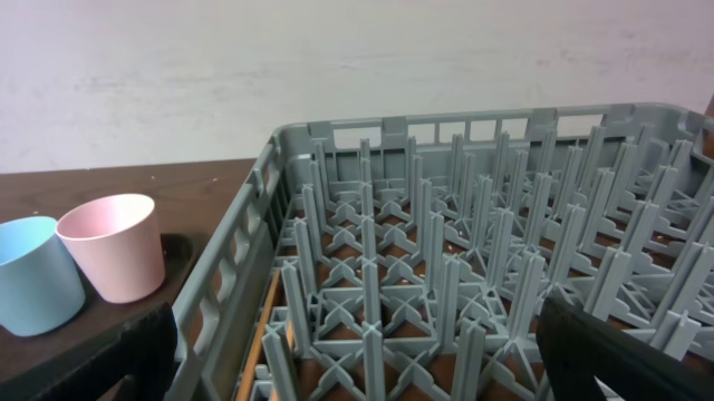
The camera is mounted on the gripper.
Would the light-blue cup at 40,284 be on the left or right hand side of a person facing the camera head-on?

Right

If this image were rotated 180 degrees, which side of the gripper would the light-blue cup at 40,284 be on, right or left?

Right

